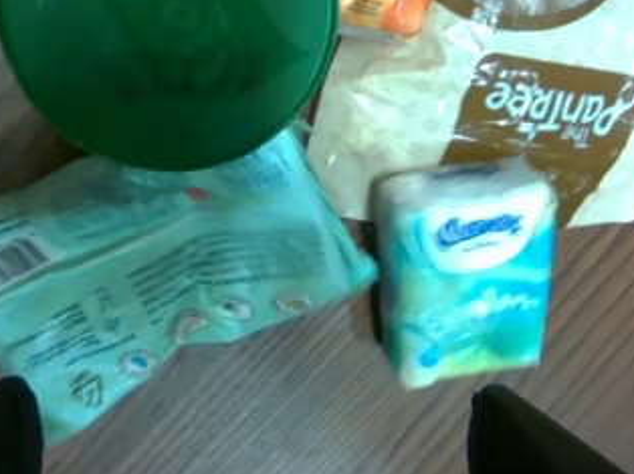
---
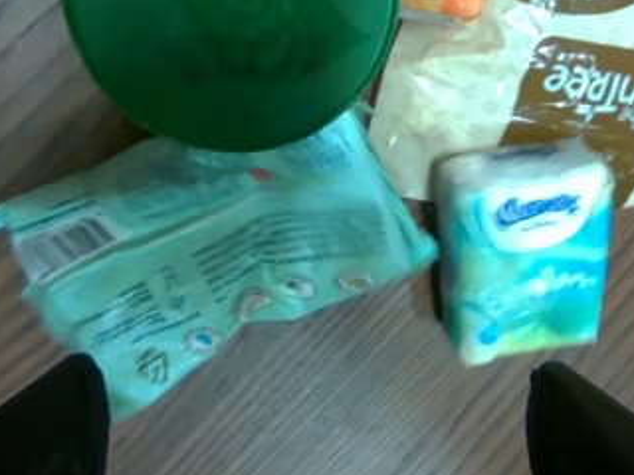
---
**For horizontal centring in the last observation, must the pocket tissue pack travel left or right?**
left

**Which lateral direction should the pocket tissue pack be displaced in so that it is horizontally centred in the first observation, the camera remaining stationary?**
left

